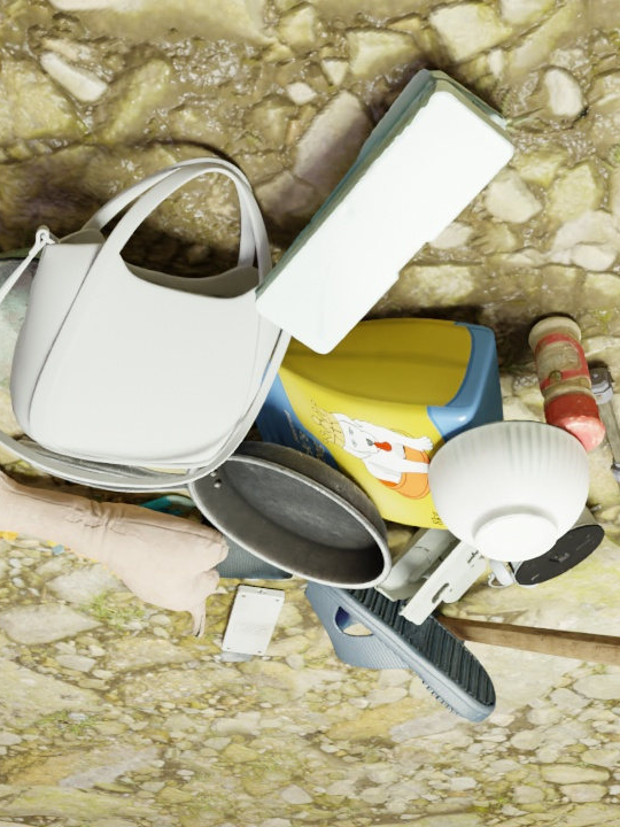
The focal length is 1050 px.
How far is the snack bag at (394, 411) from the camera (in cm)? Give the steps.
Opposite edges: (256, 420), (502, 420)
Physical size across the view: about 19.7 cm
Apparent size = 502 - 256 = 246 px
Distance = focal length * physical size / apparent size = 1050 * 19.7 / 246 = 84.1 cm
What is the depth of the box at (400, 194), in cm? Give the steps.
Opposite edges: (477, 97), (294, 339)
Physical size across the view: about 19.8 cm
Apparent size = sqrt((477 - 294)^2 + (339 - 97)^2) = 303 px
Distance = focal length * physical size / apparent size = 1050 * 19.8 / 303 = 68.6 cm
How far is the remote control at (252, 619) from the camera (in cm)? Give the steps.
Opposite edges: (262, 587), (243, 654)
Physical size across the view: about 7.7 cm
Apparent size = sqrt((262 - 243)^2 + (654 - 587)^2) = 70 px
Distance = focal length * physical size / apparent size = 1050 * 7.7 / 70 = 115.5 cm
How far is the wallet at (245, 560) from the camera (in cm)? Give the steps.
Opposite edges: (226, 539), (292, 576)
Physical size across the view: about 7.5 cm
Apparent size = sqrt((292 - 226)^2 + (576 - 539)^2) = 76 px
Distance = focal length * physical size / apparent size = 1050 * 7.5 / 76 = 103.6 cm
